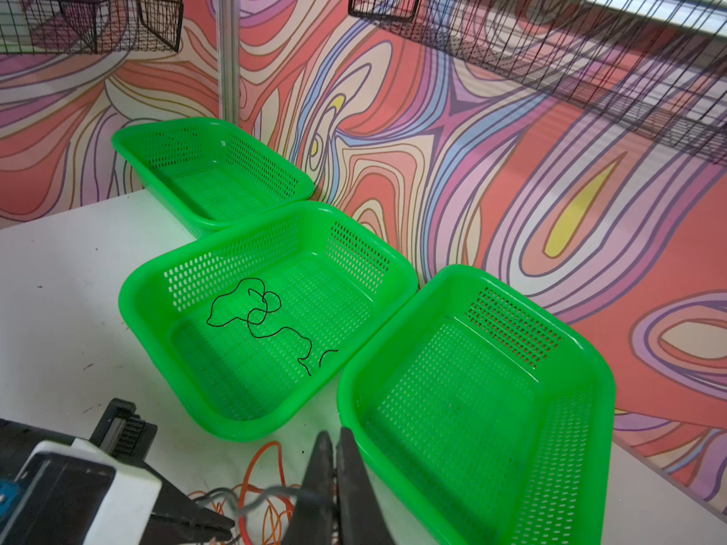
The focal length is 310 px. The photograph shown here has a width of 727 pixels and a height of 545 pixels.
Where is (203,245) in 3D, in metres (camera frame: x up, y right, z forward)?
(0.037, -0.232, 0.416)

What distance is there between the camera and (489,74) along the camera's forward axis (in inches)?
17.82

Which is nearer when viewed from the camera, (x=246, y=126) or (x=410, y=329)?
(x=410, y=329)

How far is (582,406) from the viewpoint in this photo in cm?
44.3

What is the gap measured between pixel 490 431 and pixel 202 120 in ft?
2.719

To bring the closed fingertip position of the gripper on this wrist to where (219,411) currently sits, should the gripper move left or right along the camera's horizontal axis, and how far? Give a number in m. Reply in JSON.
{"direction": "left", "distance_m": 0.167}

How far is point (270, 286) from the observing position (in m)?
0.519

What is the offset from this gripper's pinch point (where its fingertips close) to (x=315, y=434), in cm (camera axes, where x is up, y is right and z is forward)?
(-14.1, -5.1, 28.8)

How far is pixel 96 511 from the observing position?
0.102 metres

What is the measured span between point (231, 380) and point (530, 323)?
46.8 centimetres

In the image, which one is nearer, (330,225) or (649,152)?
(649,152)

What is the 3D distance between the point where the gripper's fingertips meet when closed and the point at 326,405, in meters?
0.341

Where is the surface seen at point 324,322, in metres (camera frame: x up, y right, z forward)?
(-0.078, -0.067, 0.500)

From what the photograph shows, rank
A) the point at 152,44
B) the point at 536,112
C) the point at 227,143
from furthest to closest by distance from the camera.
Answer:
the point at 227,143, the point at 152,44, the point at 536,112

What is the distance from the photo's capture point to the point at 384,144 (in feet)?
1.893

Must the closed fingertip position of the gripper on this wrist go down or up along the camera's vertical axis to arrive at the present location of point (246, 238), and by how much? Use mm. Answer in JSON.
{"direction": "up", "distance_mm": 101}

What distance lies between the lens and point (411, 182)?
0.575 meters

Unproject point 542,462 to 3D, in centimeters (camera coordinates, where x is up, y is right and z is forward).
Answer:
(-22.6, 22.5, 41.8)

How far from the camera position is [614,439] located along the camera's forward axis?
1.766ft

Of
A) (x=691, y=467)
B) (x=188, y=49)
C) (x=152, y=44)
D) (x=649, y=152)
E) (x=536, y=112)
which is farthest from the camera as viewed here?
(x=188, y=49)

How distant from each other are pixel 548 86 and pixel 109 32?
663 millimetres

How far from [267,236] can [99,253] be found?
28.3 cm

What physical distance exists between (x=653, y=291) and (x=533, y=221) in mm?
164

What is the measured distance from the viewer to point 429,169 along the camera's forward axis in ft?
1.805

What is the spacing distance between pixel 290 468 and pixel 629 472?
486 millimetres

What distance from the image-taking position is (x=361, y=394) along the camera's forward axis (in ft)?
1.294

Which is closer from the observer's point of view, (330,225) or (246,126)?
(330,225)
